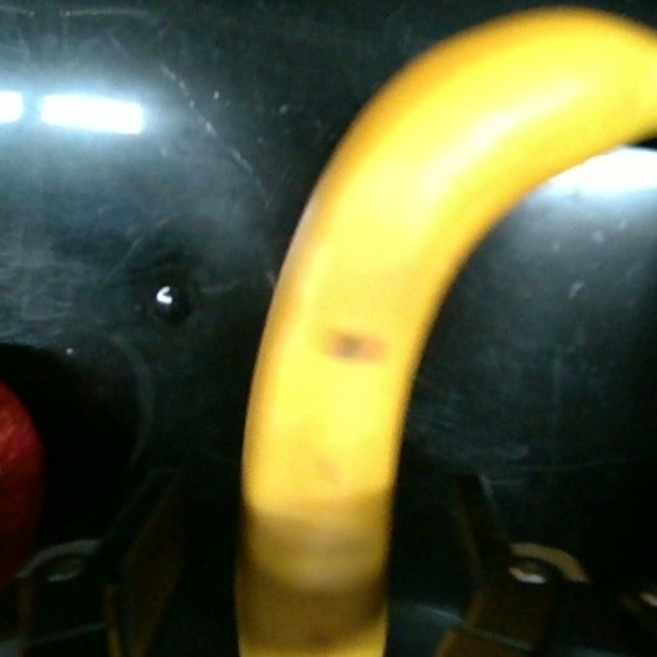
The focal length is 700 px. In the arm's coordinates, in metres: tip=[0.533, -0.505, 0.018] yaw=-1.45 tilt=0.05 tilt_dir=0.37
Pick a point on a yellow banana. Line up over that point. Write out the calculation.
Yellow banana: pixel (531, 92)
Where the gripper would land: (315, 535)
Gap right in the image ≈ 0.047 m
Gap up in the image ≈ 0.098 m
Image right, in the arm's axes = (cos(yaw), sin(yaw)) = (cos(-1.45), sin(-1.45)) = (0.121, -0.993)
Image up, in the arm's axes = (-sin(yaw), cos(yaw)) = (0.993, 0.121)
Move = gap right · image right + gap up · image up = 0.047 · (0.121, -0.993) + 0.098 · (0.993, 0.121) = (0.103, -0.035) m
Goal = tip + move = (0.533, -0.505) + (0.103, -0.035) = (0.636, -0.540) m
Length of the move = √(0.103² + (-0.035)²) = 0.109 m
Lined up already (within 0.02 m)? 0.109 ≥ 0.02, so no
